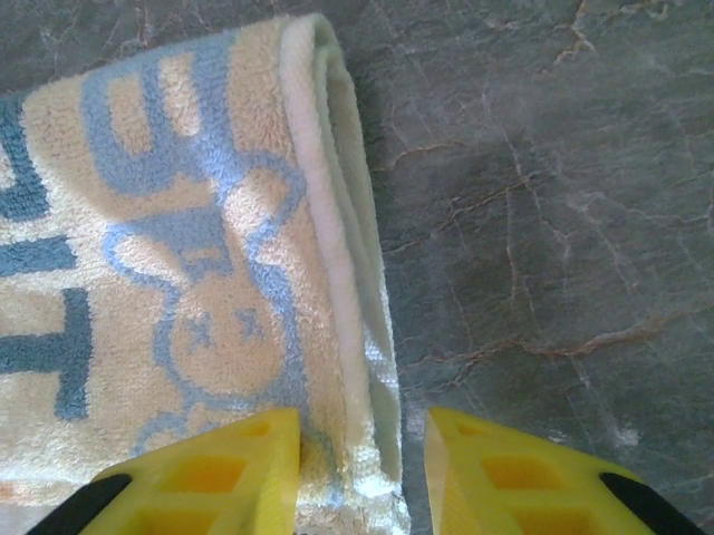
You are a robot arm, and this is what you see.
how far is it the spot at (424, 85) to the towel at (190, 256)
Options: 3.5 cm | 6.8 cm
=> 6.8 cm
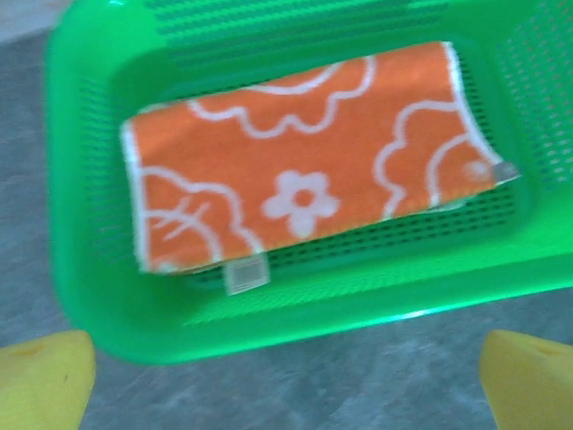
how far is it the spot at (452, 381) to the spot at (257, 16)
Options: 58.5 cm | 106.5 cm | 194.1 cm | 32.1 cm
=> 32.1 cm
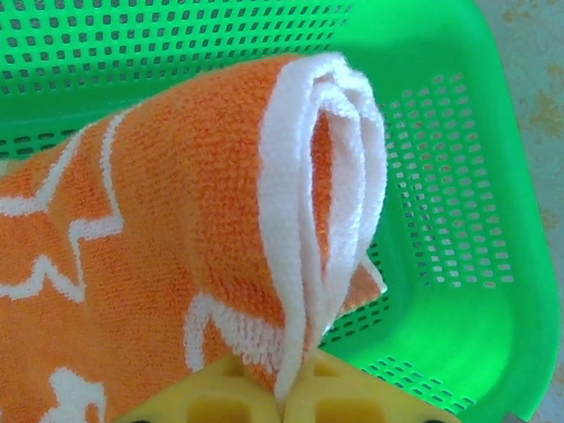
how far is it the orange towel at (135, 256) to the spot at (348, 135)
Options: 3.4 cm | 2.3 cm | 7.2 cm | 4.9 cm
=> 7.2 cm
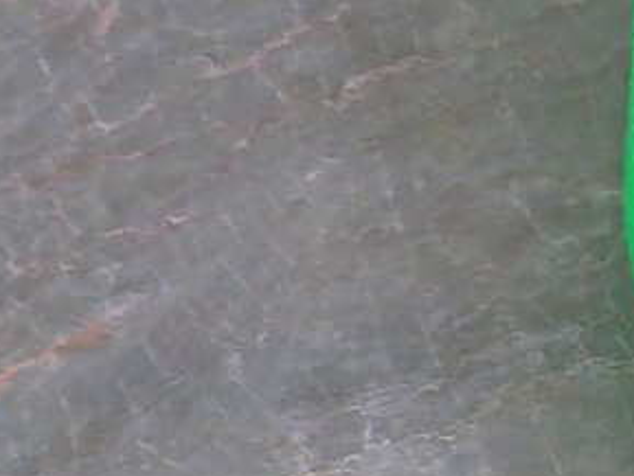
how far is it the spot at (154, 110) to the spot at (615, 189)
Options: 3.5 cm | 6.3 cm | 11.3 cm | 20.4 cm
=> 20.4 cm
